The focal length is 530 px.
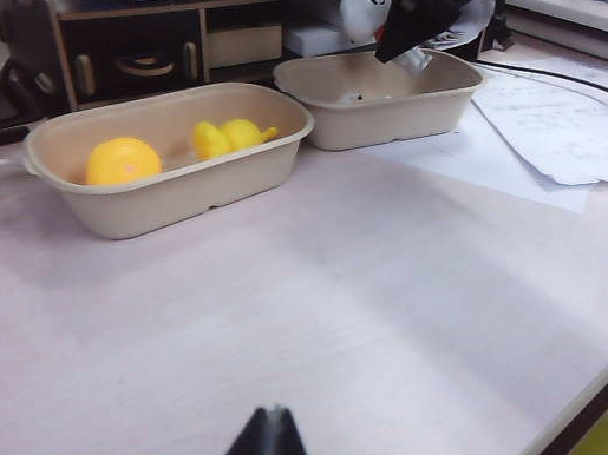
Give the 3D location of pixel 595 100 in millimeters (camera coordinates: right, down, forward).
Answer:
(311, -136, 559)

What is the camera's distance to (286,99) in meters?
0.414

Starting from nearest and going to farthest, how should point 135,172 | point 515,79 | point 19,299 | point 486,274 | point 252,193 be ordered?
point 19,299 < point 486,274 < point 135,172 < point 252,193 < point 515,79

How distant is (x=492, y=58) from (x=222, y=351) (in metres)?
0.551

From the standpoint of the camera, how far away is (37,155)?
1.105ft

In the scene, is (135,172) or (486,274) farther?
(135,172)

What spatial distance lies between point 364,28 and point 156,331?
0.290m

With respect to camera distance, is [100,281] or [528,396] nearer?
[528,396]

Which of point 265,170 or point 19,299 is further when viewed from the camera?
point 265,170

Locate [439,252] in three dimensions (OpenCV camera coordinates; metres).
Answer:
(0.088, 0.016, 0.343)

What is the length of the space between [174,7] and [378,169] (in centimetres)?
19.6

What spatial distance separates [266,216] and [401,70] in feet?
0.818

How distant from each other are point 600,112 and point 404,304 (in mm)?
375

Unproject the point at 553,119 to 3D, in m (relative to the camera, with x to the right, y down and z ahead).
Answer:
(0.245, -0.107, 0.517)

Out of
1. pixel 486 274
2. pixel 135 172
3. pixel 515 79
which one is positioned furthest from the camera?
pixel 515 79

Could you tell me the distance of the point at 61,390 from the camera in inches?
10.06

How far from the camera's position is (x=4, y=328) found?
28.5 centimetres

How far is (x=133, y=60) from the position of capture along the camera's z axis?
395mm

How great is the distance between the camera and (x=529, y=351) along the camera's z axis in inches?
10.94

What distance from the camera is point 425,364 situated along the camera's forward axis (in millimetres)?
270

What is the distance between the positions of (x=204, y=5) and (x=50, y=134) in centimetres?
15.0

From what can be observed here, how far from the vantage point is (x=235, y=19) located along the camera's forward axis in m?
0.467

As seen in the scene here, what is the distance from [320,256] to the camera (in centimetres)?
33.7
